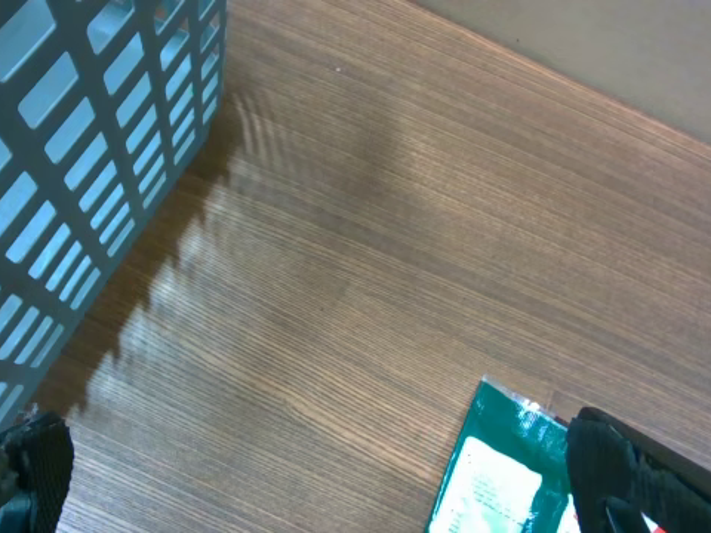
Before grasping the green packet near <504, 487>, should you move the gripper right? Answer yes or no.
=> Yes
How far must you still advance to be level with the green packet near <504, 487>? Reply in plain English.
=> The approach depth from the fingertips to the green packet near <504, 487> is about 13.9 centimetres.
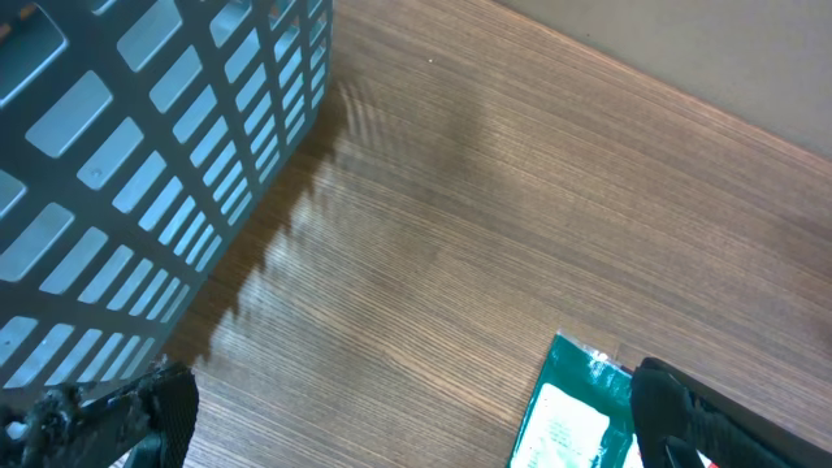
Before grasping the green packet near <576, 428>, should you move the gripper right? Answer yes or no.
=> Yes
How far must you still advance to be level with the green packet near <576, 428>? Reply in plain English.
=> The approach depth from the fingertips to the green packet near <576, 428> is about 13.9 centimetres.
